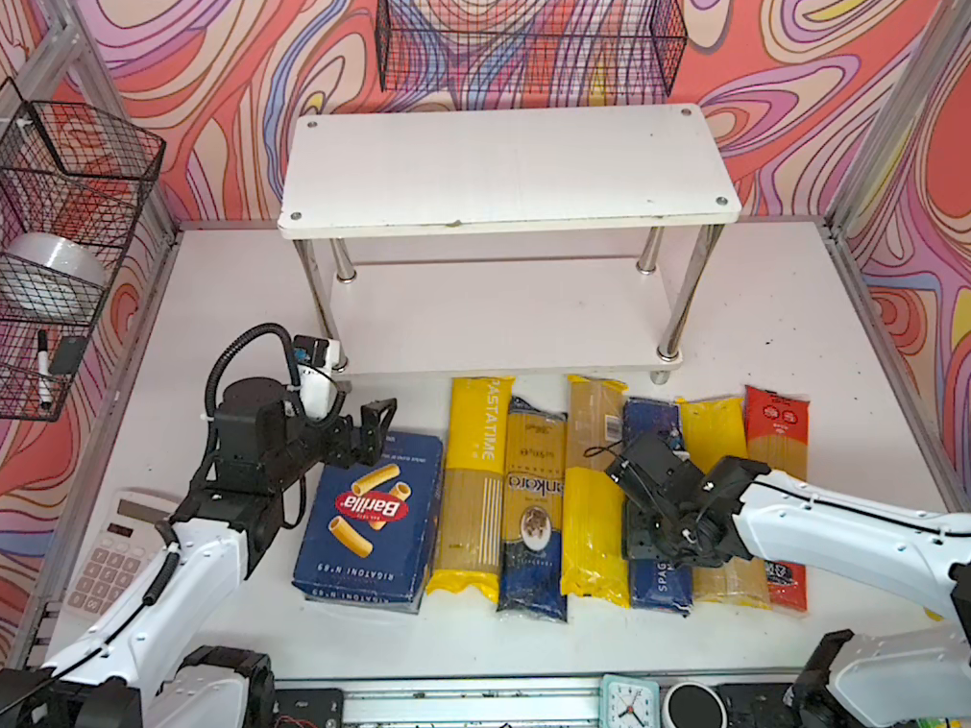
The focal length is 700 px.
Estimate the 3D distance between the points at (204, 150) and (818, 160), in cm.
103.3
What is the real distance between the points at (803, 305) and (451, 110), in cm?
64.5
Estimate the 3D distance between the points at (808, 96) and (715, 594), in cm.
75.9
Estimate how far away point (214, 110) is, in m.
1.100
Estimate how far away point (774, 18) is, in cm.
101.0
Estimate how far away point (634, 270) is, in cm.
109.2
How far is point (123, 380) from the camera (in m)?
1.079
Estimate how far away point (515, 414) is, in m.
0.970
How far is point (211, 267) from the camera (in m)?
1.265
